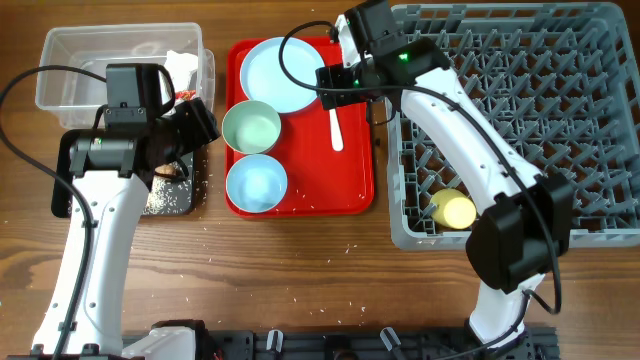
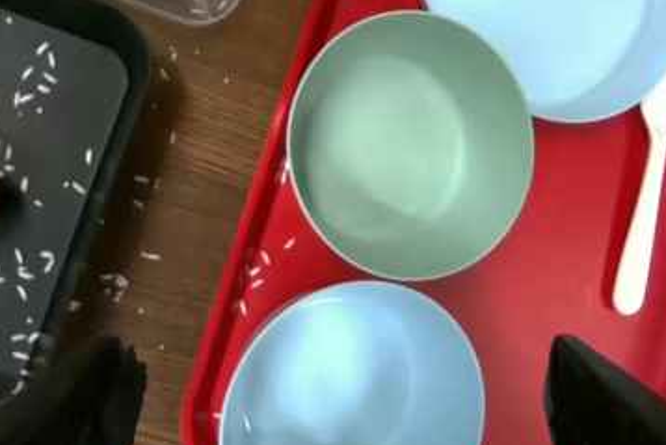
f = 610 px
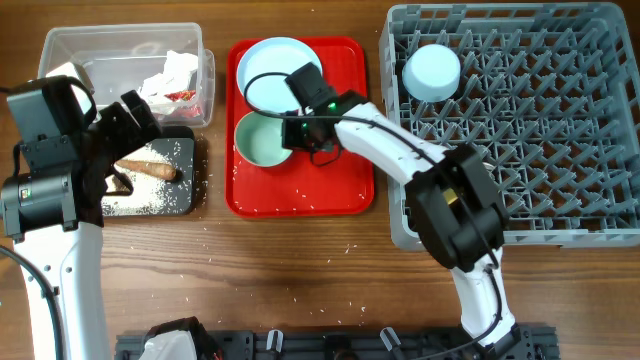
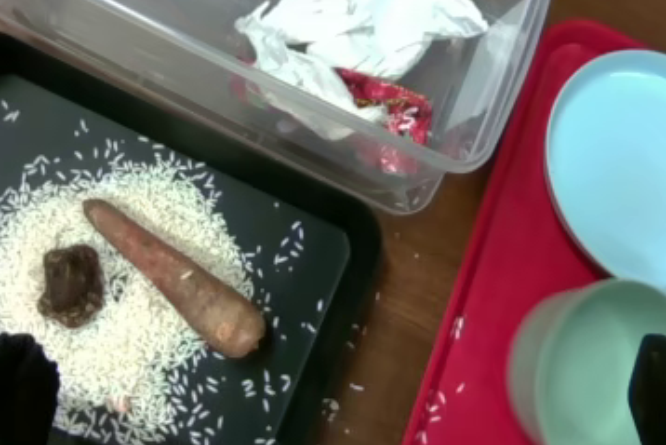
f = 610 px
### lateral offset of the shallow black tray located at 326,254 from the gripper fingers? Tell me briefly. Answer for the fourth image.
About 1.1 centimetres left.

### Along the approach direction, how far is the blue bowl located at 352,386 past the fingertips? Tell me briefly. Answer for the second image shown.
Close to 14.7 centimetres.

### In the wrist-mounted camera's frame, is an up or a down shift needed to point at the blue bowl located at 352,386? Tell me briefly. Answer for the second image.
Should be down.

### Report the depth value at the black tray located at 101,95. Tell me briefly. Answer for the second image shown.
About 27.0 centimetres.

